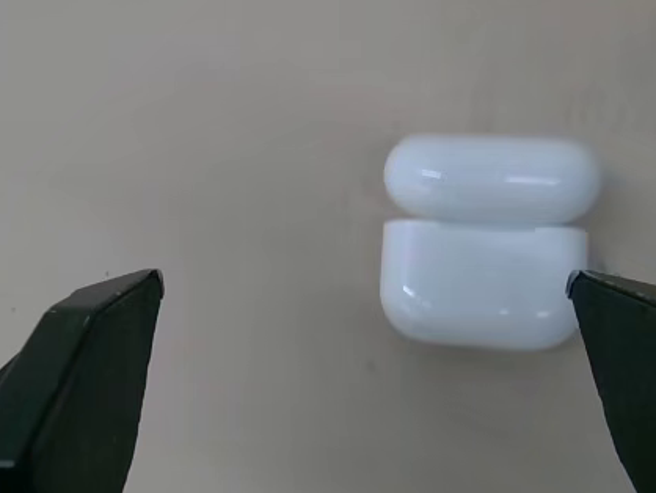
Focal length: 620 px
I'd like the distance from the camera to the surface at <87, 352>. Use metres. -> 0.069 metres
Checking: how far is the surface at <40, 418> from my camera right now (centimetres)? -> 6.0 centimetres
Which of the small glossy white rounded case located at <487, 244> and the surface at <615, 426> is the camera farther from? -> The small glossy white rounded case located at <487, 244>
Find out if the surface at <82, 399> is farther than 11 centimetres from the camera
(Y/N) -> N
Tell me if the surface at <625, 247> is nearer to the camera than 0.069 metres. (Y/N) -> N
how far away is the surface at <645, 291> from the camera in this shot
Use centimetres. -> 8.7 centimetres
